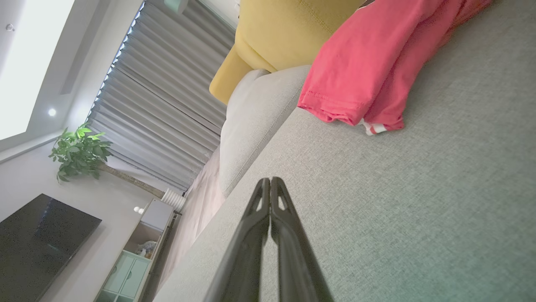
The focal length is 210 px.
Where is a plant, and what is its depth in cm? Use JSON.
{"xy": [79, 153], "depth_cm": 275.8}
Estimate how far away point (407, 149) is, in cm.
16.5
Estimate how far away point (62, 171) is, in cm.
265.6
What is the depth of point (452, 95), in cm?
15.8
